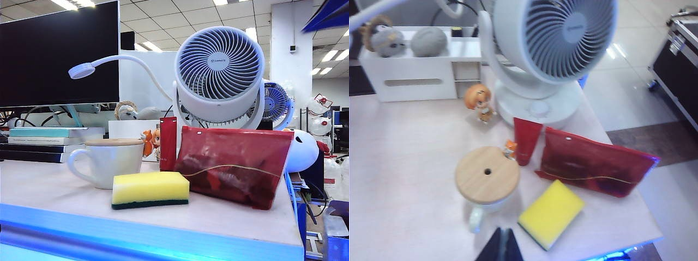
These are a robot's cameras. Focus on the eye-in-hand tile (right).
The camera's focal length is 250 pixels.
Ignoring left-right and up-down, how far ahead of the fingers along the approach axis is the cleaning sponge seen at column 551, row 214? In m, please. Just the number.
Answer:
0.237
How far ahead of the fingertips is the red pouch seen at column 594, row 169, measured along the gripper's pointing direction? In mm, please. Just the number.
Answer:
306
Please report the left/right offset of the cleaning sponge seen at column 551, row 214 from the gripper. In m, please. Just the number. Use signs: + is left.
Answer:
-0.046
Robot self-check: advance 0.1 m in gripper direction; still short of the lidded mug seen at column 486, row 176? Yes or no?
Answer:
yes
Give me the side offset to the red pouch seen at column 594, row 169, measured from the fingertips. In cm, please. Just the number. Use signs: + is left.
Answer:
-13.0
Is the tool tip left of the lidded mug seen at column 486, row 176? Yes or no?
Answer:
no
